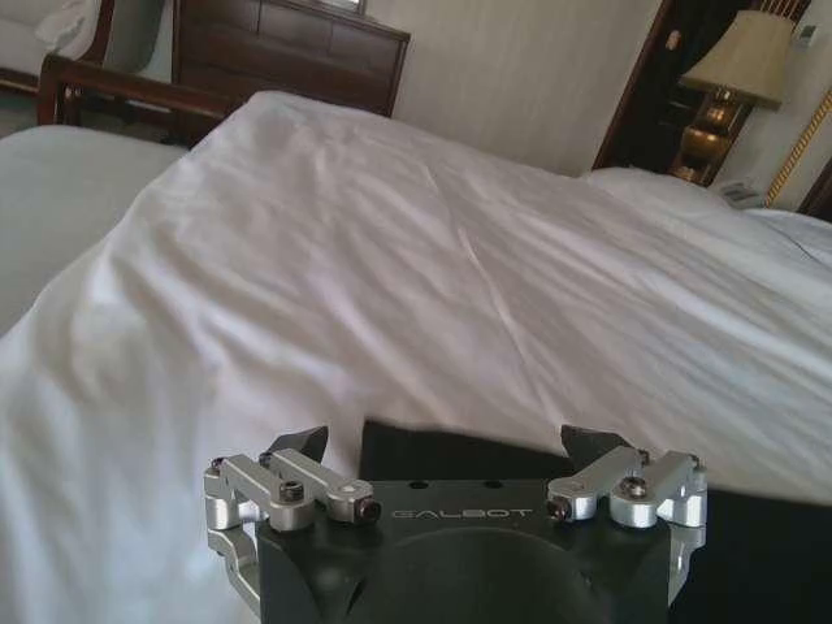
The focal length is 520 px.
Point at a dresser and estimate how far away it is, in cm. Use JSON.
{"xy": [238, 48], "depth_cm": 259.8}
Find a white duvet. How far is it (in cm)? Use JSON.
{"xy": [330, 267], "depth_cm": 53.4}
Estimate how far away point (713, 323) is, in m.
0.736
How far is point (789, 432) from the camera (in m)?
0.528
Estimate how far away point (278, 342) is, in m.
0.394
